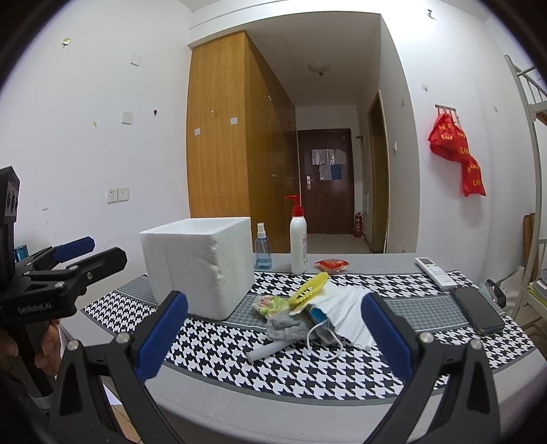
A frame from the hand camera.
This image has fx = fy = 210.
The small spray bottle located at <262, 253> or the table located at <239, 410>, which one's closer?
the table
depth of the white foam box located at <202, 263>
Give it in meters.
about 0.322 meters
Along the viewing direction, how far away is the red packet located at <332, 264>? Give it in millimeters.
about 525 millimeters
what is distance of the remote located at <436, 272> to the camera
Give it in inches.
about 15.6 inches
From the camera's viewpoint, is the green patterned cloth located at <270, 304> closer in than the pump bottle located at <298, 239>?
yes
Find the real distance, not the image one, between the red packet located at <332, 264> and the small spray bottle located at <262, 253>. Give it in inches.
about 7.5 inches
